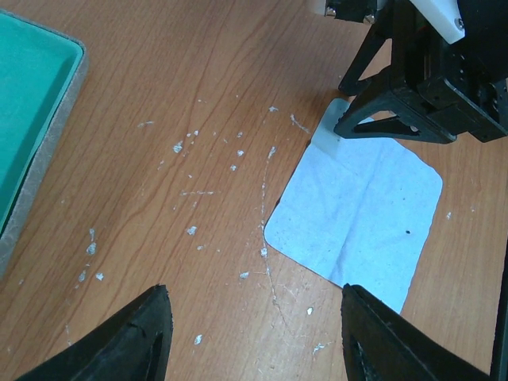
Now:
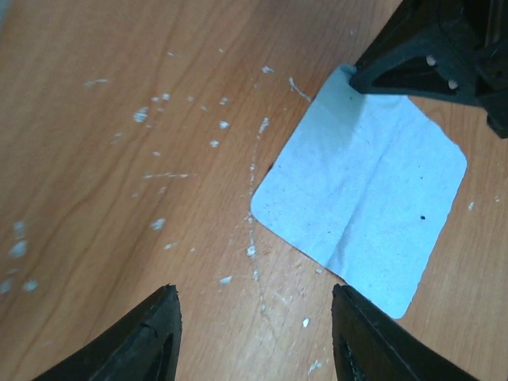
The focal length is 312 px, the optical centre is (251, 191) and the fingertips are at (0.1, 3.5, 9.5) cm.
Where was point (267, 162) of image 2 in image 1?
[274, 182]
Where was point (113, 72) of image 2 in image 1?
[158, 116]
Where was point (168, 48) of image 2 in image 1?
[197, 96]
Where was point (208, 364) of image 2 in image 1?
[231, 343]
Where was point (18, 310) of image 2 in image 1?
[90, 295]
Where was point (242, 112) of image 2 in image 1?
[254, 142]
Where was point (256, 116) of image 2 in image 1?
[265, 145]
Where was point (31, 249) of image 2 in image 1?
[100, 249]
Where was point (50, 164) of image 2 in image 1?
[113, 185]
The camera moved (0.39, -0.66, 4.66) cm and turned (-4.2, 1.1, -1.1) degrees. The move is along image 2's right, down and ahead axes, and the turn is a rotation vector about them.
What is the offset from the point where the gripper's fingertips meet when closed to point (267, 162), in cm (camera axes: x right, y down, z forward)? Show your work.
In image 1: (274, 182)
Lens distortion: small
Without the rotation = (274, 182) rotated by (4.2, -1.1, 1.1) degrees = (268, 159)
Parallax in y = 159 - 162 = -3 px, too small to triangulate
Estimated depth ≈ 18.0 cm
Right of the camera = (x - centre x) * depth / focal length = (267 - 251) * 18.0 / 312 = 0.9 cm
Down from the camera = (y - centre y) * depth / focal length = (162 - 191) * 18.0 / 312 = -1.7 cm
Offset = (right, down, depth) - fingertips = (0.9, -1.7, 18.0) - (0.1, 3.5, 9.5) = (0.8, -5.2, 8.5) cm
Between the fingers? no
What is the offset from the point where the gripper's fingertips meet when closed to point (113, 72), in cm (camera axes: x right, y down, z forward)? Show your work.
In image 1: (158, 116)
Lens distortion: small
Without the rotation = (158, 116) rotated by (4.2, -1.1, 1.1) degrees = (151, 89)
Parallax in x = 151 - 113 = 38 px
Pixels from centre = 151 - 251 = -100 px
Depth = (focal length * move right - pixels from centre * move ahead) / parallax = (312 * 0.39 - (-100) * 4.66) / 38 = (121.68 - (-466)) / 38 = 587.68 / 38 = 15.5 cm
Right of the camera = (x - centre x) * depth / focal length = (113 - 251) * 15.5 / 312 = -6.9 cm
Down from the camera = (y - centre y) * depth / focal length = (72 - 191) * 15.5 / 312 = -5.9 cm
Offset = (right, down, depth) - fingertips = (-6.9, -5.9, 15.5) - (0.1, 3.5, 9.5) = (-7.0, -9.4, 6.0) cm
Between the fingers? no
